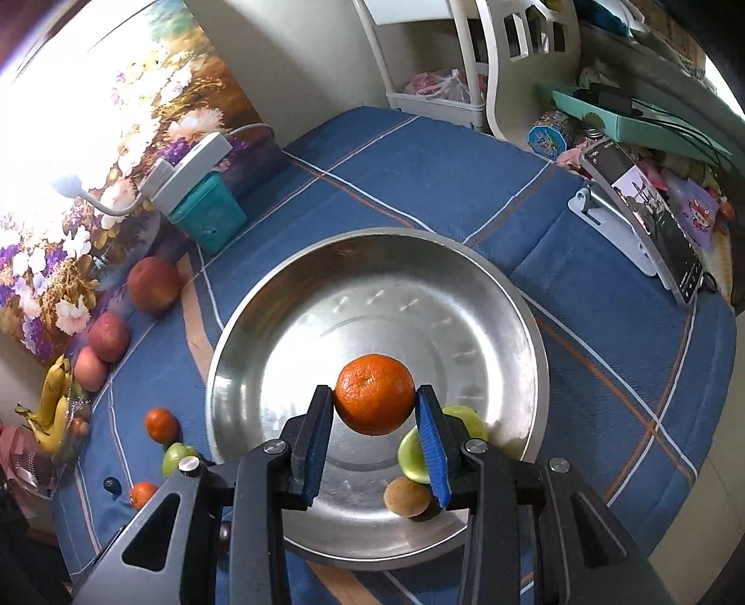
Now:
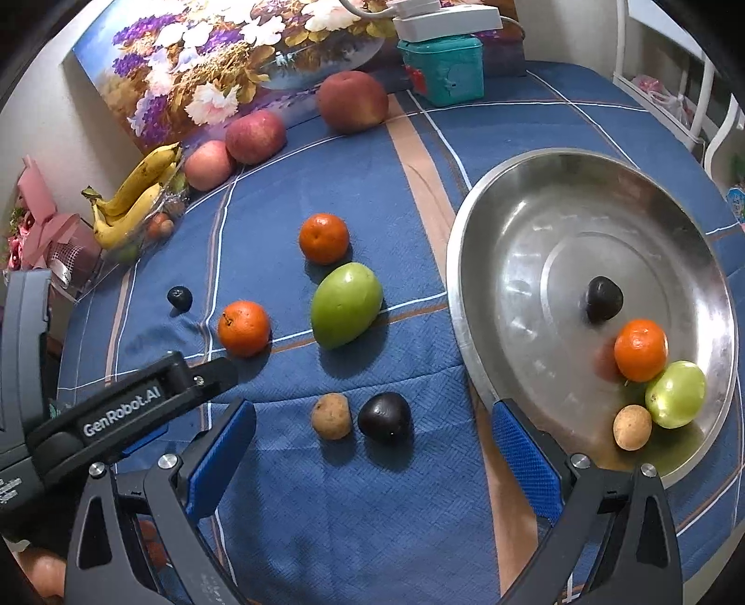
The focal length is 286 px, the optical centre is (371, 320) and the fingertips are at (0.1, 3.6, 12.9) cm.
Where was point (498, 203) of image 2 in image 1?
[236, 359]
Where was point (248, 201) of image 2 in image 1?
[123, 399]
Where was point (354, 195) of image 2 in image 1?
[170, 381]
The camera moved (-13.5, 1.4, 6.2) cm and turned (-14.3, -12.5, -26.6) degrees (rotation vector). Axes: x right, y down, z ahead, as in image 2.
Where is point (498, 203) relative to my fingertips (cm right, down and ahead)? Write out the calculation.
In image 1: (236, 359)
Lens distortion: too large to triangulate
Depth by eye ≈ 16.4 cm
Right of the camera ≈ 8.4 cm
Down from the camera ≈ -7.7 cm
Offset = (right, down, depth) − fingertips = (8.4, -7.7, 16.4) − (0.1, 3.6, 12.9) = (8.3, -11.3, 3.5) cm
Would the fingertips close on that exact spot? no
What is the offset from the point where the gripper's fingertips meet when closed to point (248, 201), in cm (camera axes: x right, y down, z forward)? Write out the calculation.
In image 1: (123, 399)
Lens distortion: too large to triangulate
Depth by eye ≈ 26.8 cm
Right of the camera ≈ -13.1 cm
Down from the camera ≈ -12.7 cm
Offset = (right, down, depth) − fingertips = (-13.1, -12.7, 26.8) − (0.1, 3.6, 12.9) = (-13.2, -16.3, 13.9) cm
Would the fingertips close on that exact spot? no
